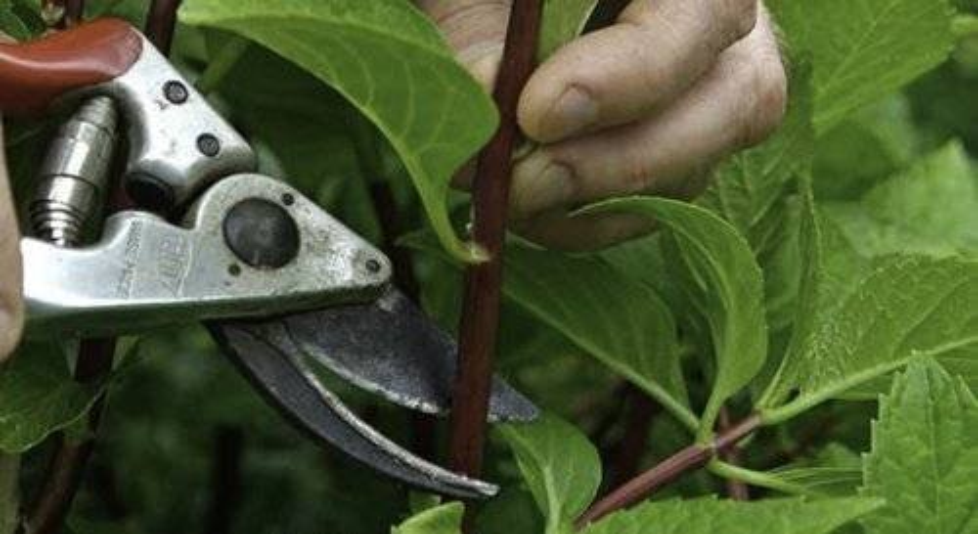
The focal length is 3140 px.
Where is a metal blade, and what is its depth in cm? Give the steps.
Location: (327, 409)
Opposite edges: (210, 325), (491, 495)
Apparent span = √((491 − 210)² + (495 − 325)²) = 328 px
Real span ≈ 6.6 cm
Depth = focal length × real span / apparent span = 3140 × 6.6 / 328 = 63.2 cm
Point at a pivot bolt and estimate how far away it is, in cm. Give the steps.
Location: (261, 233)
Opposite edges: (227, 212), (294, 257)
Apparent span = √((294 − 227)² + (257 − 212)²) = 81 px
Real span ≈ 1.6 cm
Depth = focal length × real span / apparent span = 3140 × 1.6 / 81 = 62.0 cm
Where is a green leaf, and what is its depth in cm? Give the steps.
Location: (595, 319)
Opposite edges: (419, 233), (693, 417)
Apparent span = √((693 − 419)² + (417 − 233)²) = 330 px
Real span ≈ 7.1 cm
Depth = focal length × real span / apparent span = 3140 × 7.1 / 330 = 67.6 cm
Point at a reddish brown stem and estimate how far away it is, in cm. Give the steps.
Location: (667, 472)
Opposite edges: (576, 523), (759, 419)
Apparent span = √((759 − 576)² + (523 − 419)²) = 210 px
Real span ≈ 4.3 cm
Depth = focal length × real span / apparent span = 3140 × 4.3 / 210 = 64.3 cm
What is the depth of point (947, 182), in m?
0.857
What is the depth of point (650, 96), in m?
0.633
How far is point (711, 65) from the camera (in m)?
0.659
